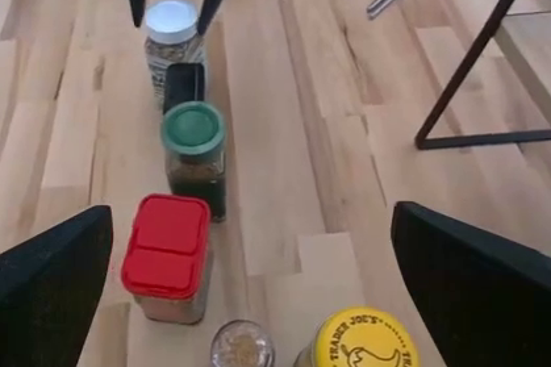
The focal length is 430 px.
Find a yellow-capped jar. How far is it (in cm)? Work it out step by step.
Pixel: (357, 353)
Edge pixels: (308, 346), (413, 346)
Size in the image = 413 - 308 = 105 px
True size ≈ 5.0 cm
Distance = focal length * true size / size in the image = 430 * 5.0 / 105 = 20.5 cm
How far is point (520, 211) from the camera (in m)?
0.360
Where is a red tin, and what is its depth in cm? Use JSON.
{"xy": [163, 257], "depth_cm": 26.2}
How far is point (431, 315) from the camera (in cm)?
9.1
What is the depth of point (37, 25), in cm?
51.6
